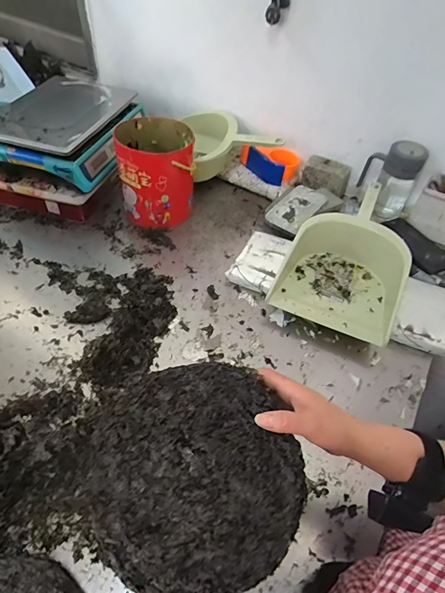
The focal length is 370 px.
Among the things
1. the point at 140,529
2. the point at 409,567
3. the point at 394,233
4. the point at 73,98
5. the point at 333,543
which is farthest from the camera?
the point at 73,98

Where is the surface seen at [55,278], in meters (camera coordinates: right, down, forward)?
(-0.330, -0.036, 0.729)

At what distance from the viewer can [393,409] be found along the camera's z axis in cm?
59.4

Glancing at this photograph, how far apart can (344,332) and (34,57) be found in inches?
52.09

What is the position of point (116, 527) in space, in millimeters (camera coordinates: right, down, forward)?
(-88, 190, 305)

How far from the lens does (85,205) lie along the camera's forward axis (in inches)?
33.84

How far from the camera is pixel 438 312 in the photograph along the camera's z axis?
2.284 ft

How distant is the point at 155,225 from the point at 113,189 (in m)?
0.160

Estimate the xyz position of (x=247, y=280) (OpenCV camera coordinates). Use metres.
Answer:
(0.049, -0.032, 0.739)

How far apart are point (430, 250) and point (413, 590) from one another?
70.7cm

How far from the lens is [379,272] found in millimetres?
741

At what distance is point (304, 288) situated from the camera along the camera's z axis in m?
0.722

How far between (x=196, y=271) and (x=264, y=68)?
513 millimetres

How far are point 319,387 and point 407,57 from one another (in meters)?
0.523

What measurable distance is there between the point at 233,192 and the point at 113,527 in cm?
81.7

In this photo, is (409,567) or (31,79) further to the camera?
(31,79)

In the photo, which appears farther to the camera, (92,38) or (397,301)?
(92,38)

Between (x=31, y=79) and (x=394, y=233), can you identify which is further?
(x=31, y=79)

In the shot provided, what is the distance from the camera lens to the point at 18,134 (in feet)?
2.452

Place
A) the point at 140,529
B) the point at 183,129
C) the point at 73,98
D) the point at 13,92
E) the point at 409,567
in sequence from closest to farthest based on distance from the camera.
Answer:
the point at 409,567 < the point at 140,529 < the point at 183,129 < the point at 73,98 < the point at 13,92

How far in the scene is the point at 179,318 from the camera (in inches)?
27.13

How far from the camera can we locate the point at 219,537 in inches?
12.14

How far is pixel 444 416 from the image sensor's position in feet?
3.136
